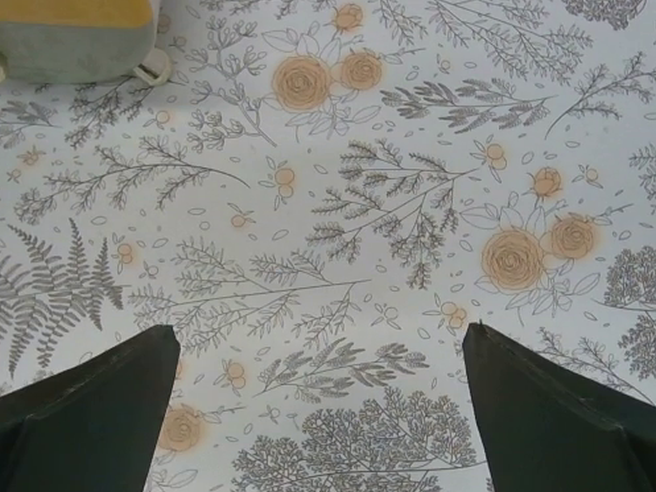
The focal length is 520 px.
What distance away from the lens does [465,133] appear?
34.5cm

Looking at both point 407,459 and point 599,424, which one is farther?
point 407,459

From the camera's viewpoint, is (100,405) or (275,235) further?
(275,235)

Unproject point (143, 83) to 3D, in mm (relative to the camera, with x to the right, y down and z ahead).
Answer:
(-127, -111, 358)

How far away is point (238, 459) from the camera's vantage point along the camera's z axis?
32.1 cm

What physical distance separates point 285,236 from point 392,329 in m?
0.09

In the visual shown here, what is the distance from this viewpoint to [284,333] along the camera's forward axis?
1.087ft

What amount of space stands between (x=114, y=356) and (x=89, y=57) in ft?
0.82

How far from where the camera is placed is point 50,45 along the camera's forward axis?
287mm

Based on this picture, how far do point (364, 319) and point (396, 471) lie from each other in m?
0.10

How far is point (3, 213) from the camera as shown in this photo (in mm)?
349

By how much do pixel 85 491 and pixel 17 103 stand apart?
1.147 feet

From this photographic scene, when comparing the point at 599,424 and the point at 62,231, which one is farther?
the point at 62,231

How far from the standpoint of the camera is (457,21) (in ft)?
1.17

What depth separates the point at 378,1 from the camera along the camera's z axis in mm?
360

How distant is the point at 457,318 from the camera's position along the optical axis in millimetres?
328

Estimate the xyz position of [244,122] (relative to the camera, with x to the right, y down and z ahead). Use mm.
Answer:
(-56, -83, 352)

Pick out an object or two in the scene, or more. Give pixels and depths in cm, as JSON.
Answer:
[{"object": "cabinet", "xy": [21, 7], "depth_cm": 24.9}]
